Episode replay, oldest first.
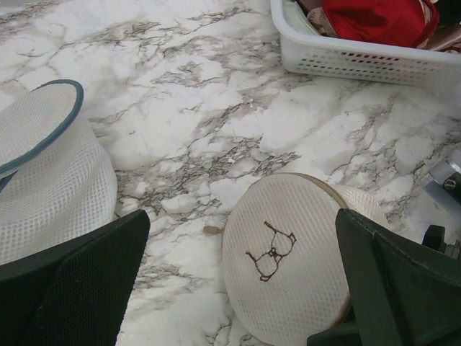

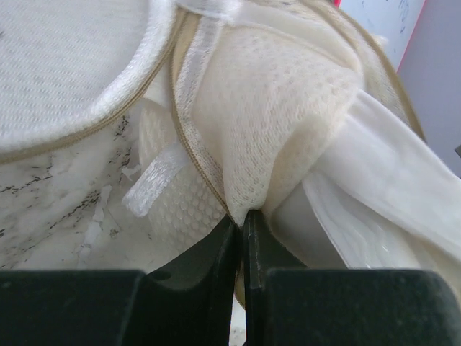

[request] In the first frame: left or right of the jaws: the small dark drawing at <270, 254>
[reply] Right.
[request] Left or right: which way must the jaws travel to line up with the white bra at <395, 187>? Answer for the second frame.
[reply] I'm going with right.
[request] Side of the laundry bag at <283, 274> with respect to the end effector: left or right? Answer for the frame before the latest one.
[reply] Right, that's it.
